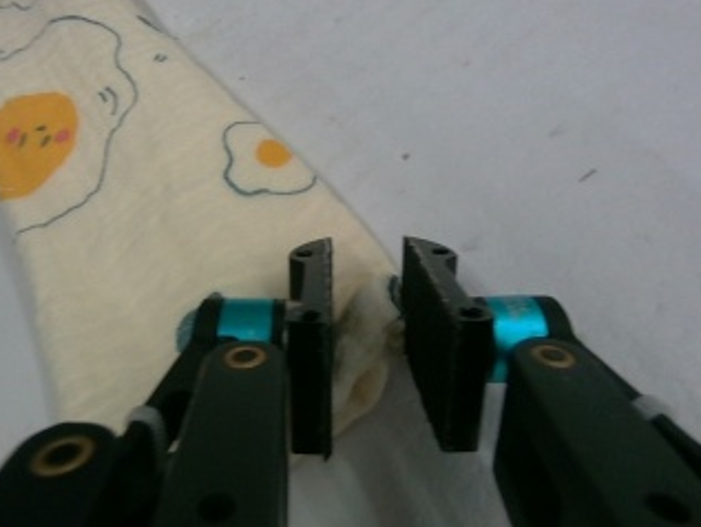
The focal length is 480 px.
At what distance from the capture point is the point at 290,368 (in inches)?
2.81

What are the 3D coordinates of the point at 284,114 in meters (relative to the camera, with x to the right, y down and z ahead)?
(-0.020, -0.045, 0.145)

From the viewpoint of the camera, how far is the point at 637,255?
0.346ft

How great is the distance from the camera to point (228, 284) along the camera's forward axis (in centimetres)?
10.5

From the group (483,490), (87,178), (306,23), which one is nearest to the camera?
(483,490)

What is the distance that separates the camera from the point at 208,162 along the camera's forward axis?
0.416 ft

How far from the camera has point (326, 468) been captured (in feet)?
0.323

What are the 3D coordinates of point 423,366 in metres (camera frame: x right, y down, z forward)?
(0.012, 0.018, 0.084)

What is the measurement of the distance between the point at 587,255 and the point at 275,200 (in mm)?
71

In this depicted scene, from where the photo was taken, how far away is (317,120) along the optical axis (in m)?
0.141

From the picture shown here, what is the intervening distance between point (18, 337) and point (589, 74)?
0.559 ft

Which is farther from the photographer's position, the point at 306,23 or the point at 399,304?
the point at 306,23

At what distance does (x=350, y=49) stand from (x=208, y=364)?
12.0 cm

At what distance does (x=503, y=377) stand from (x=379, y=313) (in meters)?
0.029

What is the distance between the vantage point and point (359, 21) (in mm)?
156

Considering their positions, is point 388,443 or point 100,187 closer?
point 388,443

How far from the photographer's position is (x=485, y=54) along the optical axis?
0.139m

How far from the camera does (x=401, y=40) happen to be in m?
0.148

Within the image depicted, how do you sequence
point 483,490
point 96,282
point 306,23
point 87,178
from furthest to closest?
point 306,23 → point 87,178 → point 96,282 → point 483,490

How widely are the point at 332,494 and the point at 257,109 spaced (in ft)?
0.362

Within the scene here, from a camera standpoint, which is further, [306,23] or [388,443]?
[306,23]

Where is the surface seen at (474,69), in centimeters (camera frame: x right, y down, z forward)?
(3.4, -5.4, 13.7)

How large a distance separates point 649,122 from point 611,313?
0.050 metres
